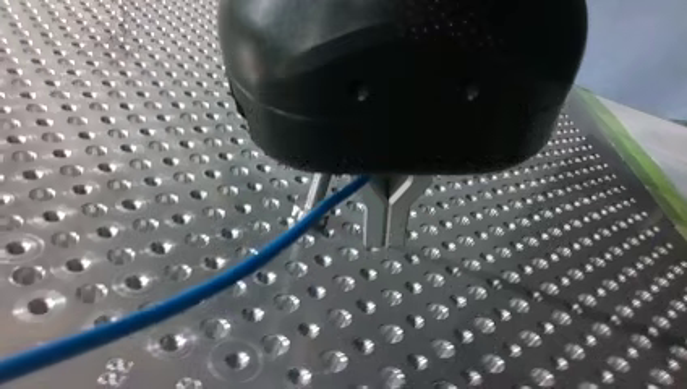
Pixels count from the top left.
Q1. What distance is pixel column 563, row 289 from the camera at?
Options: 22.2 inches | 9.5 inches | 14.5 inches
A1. 9.5 inches

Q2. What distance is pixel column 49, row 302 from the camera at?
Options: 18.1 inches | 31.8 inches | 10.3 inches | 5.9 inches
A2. 5.9 inches

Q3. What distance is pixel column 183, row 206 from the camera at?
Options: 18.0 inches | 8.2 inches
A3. 8.2 inches

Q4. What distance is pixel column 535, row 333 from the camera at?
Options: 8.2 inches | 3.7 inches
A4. 8.2 inches

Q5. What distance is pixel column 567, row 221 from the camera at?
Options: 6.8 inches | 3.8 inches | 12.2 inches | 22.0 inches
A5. 12.2 inches

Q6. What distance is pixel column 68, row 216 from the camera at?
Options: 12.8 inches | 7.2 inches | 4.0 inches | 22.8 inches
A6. 7.2 inches

